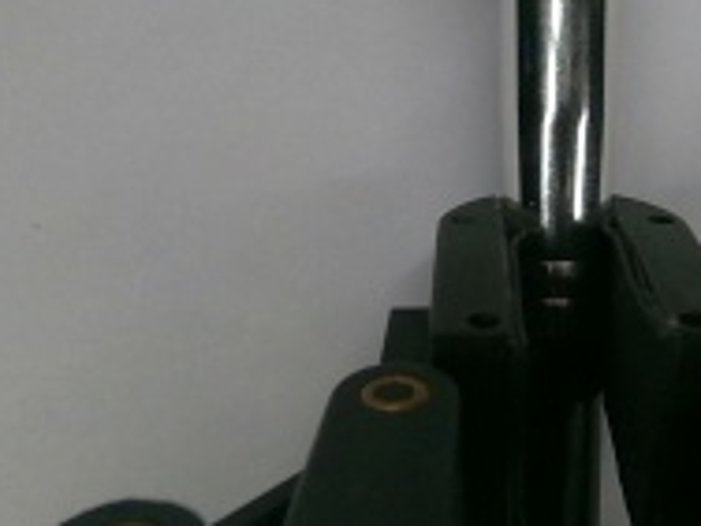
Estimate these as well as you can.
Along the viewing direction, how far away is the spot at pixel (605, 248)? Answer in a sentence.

The photo places the spot at pixel (605, 248) at a depth of 8.4 cm.

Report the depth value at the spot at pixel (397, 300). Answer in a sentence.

The spot at pixel (397, 300) is at a depth of 11.5 cm.

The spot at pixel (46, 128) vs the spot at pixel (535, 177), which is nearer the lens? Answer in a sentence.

Of the spot at pixel (46, 128) and the spot at pixel (535, 177), the lower depth value goes to the spot at pixel (535, 177).

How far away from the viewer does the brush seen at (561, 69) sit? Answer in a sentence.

The brush seen at (561, 69) lies at roughly 7.9 cm from the camera.

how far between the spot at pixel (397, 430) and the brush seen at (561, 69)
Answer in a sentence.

Between the spot at pixel (397, 430) and the brush seen at (561, 69), the distance is 3.9 cm.

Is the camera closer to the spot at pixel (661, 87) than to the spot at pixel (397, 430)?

no

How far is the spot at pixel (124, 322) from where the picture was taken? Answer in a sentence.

The camera is separated from the spot at pixel (124, 322) by 12.1 cm.

